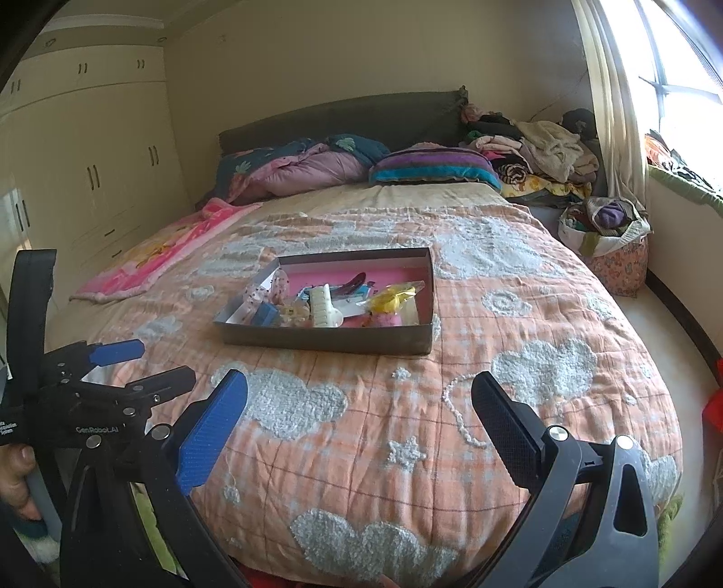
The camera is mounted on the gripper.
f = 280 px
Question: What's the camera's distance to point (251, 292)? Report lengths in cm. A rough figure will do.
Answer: The depth is 41 centimeters.

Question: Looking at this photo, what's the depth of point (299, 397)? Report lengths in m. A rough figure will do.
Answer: 0.29 meters or so.

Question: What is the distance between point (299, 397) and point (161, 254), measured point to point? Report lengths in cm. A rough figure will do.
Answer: Roughly 87 centimeters.

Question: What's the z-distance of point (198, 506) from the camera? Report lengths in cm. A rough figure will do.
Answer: I'd say 20 centimeters.

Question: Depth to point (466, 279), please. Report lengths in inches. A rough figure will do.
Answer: Roughly 17 inches.

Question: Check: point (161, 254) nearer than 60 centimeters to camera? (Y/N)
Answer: N.

